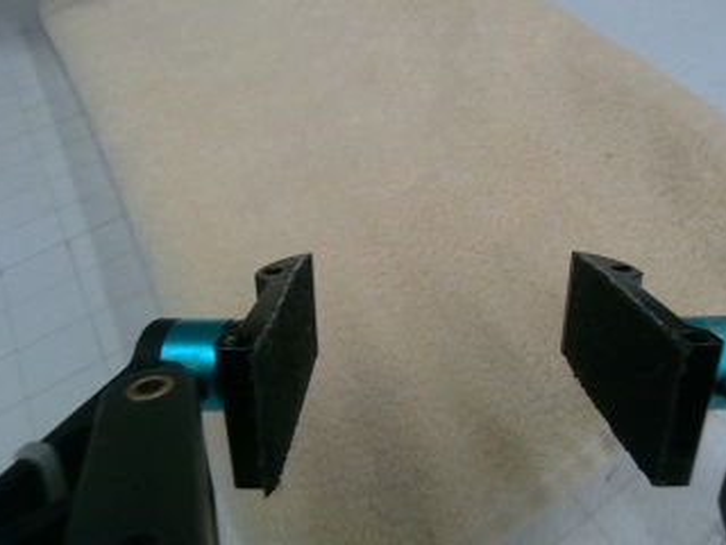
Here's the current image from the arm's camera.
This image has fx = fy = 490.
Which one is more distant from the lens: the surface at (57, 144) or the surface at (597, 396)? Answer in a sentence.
I think the surface at (57, 144).
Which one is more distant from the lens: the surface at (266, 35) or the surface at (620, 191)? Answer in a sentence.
I think the surface at (266, 35).
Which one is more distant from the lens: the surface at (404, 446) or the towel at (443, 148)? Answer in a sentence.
I think the towel at (443, 148).
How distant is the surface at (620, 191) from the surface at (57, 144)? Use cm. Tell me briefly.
23.9 centimetres or so.
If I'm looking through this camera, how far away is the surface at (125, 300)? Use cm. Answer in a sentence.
The depth is 17.2 centimetres.
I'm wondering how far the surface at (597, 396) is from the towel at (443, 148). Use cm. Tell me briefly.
Approximately 13.7 centimetres.
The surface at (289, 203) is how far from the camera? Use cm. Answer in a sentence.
That's 19.2 centimetres.
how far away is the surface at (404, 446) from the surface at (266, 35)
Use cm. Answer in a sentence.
It's about 22.9 centimetres.
